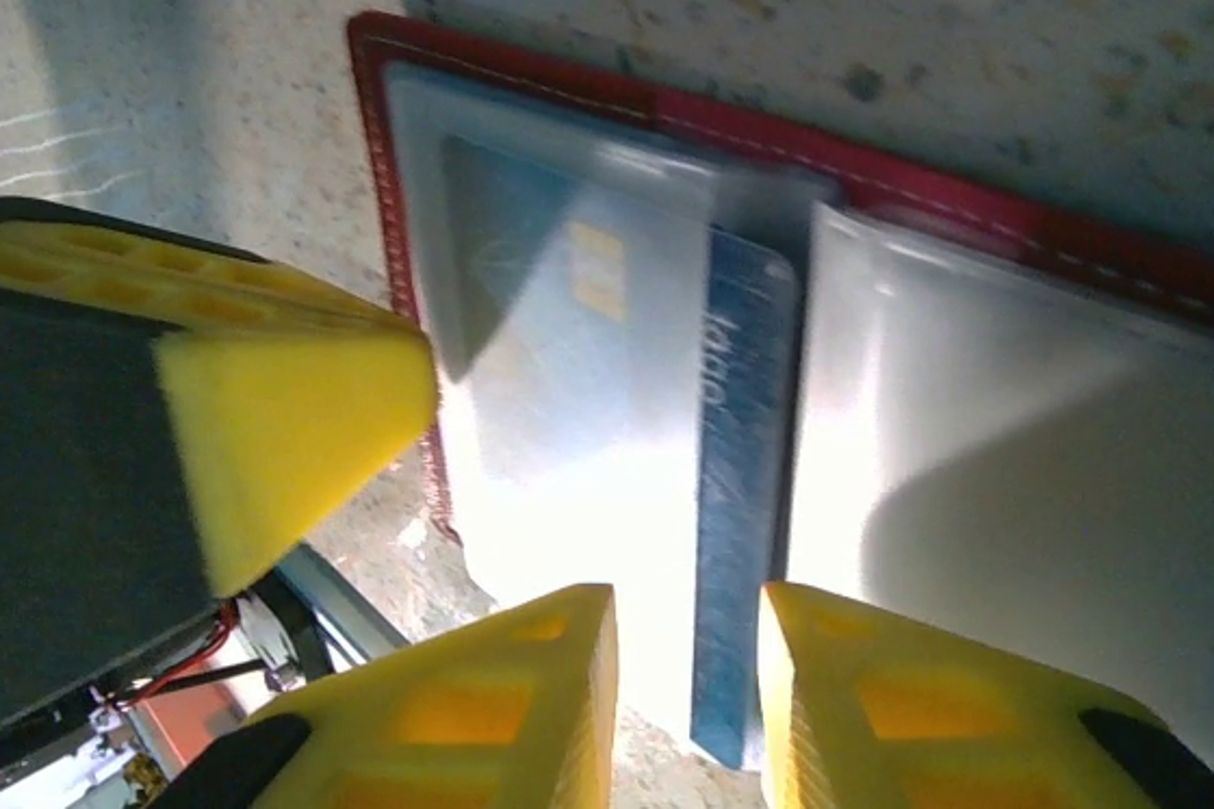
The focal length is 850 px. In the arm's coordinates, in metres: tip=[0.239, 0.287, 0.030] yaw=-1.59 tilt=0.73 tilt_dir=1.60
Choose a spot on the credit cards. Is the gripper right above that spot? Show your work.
Credit cards: pixel (553, 345)
Going straight down, the gripper lands at: (774, 548)
Gap right in the image ≈ -0.038 m
Gap up in the image ≈ 0.014 m
Image right, in the arm's axes = (cos(yaw), sin(yaw)) = (cos(-1.59), sin(-1.59)) = (-0.019, -1.000)
Image up, in the arm's axes = (-sin(yaw), cos(yaw)) = (1.000, -0.019)
Move = gap right × image right + gap up × image up = -0.038 × (-0.019, -1.000) + 0.014 × (1.000, -0.019) = (0.015, 0.038) m
New position = tip + move = (0.239, 0.287) + (0.015, 0.038) = (0.254, 0.325) m
Distance to move = √(0.015² + 0.038²) = 0.041 m
Lined up (within 0.02 m)? 0.041 ≥ 0.02, so no
